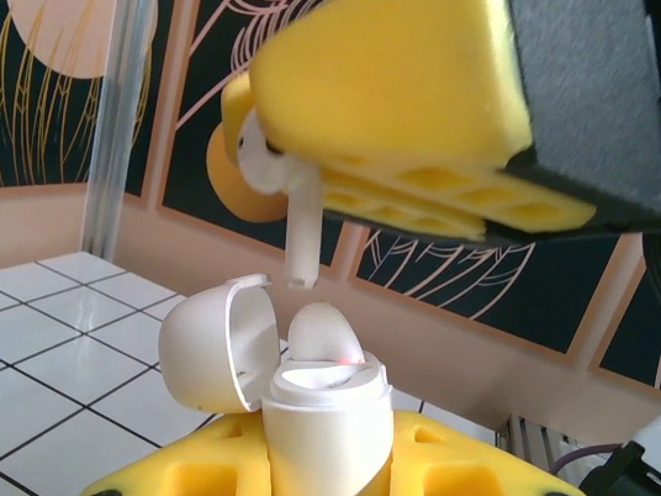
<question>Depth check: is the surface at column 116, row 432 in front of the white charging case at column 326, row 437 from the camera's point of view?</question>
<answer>No.</answer>
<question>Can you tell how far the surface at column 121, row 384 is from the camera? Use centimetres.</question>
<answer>From the lens, the surface at column 121, row 384 is about 50.7 centimetres away.</answer>
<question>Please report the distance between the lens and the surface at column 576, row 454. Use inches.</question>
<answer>The distance between the lens and the surface at column 576, row 454 is 17.0 inches.</answer>
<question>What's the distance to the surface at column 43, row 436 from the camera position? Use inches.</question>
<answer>Seen from the camera, the surface at column 43, row 436 lies at a depth of 16.1 inches.</answer>
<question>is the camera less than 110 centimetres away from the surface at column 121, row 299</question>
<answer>Yes.</answer>
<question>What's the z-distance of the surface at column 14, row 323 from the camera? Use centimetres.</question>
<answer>In camera coordinates, the surface at column 14, row 323 has a depth of 55.3 centimetres.</answer>
